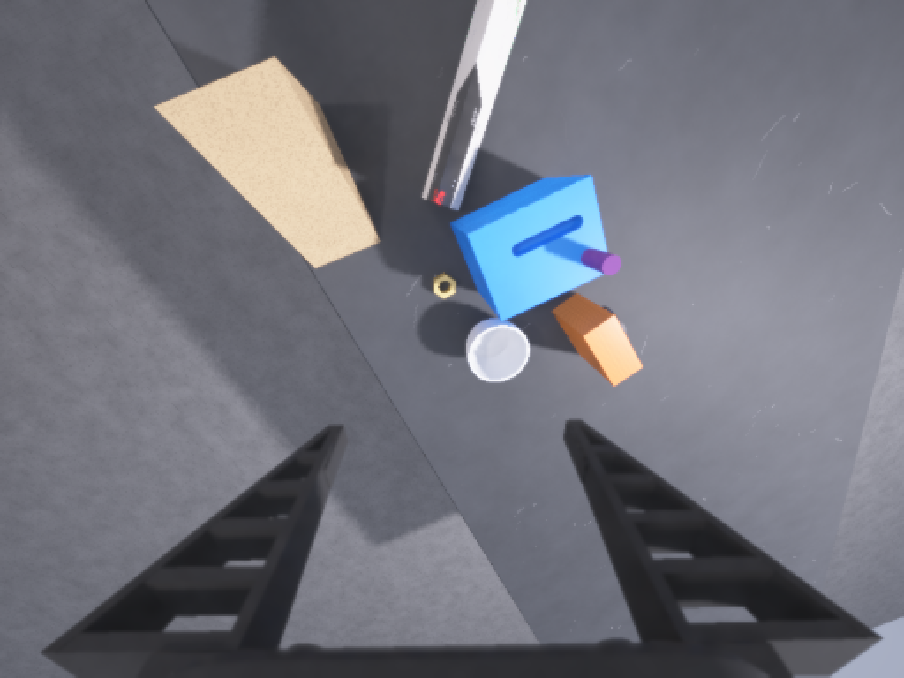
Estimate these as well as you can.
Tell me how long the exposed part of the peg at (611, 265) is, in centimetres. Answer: Around 2.8 cm.
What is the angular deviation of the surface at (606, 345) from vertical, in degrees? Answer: Around 90 deg.
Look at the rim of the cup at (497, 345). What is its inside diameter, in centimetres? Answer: Around 5.4 cm.
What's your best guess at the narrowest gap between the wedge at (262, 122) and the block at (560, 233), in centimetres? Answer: Around 6.3 cm.
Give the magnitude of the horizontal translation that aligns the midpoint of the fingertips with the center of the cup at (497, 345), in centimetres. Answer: Around 10.7 cm.
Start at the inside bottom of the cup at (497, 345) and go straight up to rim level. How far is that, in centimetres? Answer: Around 3.4 cm.
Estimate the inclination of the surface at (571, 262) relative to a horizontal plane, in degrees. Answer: Around 0 deg.
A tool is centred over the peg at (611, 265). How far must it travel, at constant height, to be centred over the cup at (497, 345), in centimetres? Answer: Around 10.8 cm.
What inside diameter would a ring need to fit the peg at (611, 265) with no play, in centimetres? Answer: Around 1.4 cm.
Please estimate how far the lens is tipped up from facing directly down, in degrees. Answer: Around 26 deg.
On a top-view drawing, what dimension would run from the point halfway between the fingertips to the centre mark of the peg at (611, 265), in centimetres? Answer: Around 12.5 cm.
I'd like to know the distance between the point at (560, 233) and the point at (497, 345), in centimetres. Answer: Around 13.6 cm.
